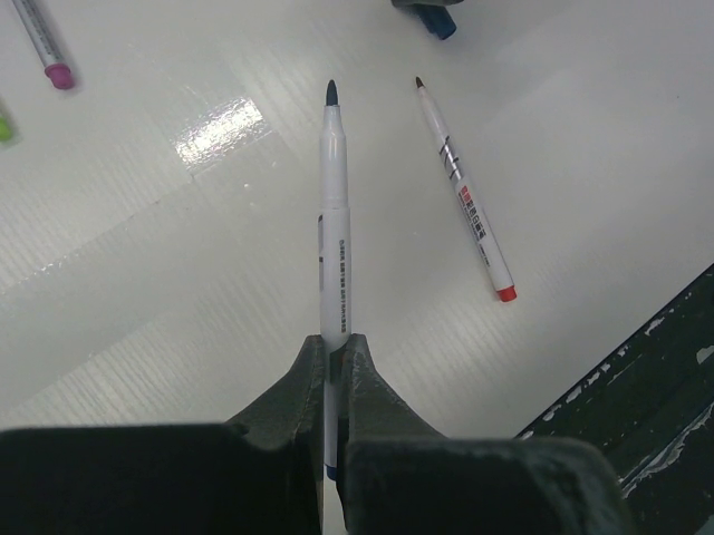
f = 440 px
Which one is closer to the lens, the surface at 437,151 or the surface at 317,359, in this image?
Closer: the surface at 317,359
Can you tell how far the surface at 94,285 is from the camera?
That's 206 mm.
i need the depth for the surface at 383,140
I'd estimate 238 mm.
From where the camera sits, does the surface at 636,382 lie nearer than the surface at 198,308? (yes/no)
no
I'd like the distance from the camera to the surface at 571,114.
I'd say 264 mm.
